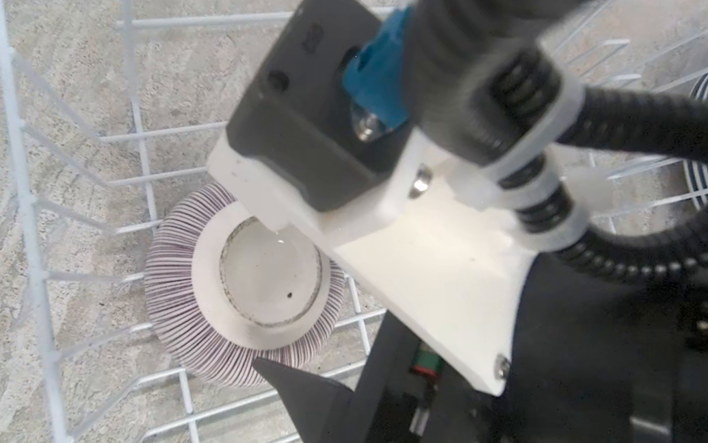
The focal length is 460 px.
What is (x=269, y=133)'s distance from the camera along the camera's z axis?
94 mm

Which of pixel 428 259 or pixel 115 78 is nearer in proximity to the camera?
pixel 428 259

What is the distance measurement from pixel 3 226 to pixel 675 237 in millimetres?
289

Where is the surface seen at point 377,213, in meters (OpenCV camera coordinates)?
(0.004, -0.001, 0.095)

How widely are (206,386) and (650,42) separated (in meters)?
0.500

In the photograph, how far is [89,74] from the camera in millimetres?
262

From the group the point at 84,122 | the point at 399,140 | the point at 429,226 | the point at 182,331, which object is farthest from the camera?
the point at 84,122

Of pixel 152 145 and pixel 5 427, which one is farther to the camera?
pixel 152 145

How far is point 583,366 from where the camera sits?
11.9cm

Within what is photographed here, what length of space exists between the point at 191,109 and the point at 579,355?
25.0 centimetres

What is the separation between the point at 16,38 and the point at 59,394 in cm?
21.8

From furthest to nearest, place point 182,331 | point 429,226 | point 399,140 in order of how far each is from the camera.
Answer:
point 182,331
point 429,226
point 399,140

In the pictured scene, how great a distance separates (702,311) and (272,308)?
14.8 centimetres

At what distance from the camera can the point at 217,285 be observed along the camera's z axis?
200 mm

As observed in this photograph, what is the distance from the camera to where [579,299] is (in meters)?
0.124

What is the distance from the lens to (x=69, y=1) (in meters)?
0.263

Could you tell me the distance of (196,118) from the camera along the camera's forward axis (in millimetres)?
287

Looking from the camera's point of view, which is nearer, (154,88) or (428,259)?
(428,259)

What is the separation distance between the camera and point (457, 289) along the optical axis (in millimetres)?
122

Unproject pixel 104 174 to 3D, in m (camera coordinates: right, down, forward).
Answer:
(-0.152, -0.026, 0.256)

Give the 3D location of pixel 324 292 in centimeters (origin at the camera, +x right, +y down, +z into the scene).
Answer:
(-1.6, 3.2, 21.9)

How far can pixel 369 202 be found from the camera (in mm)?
98

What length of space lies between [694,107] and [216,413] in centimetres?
25.3
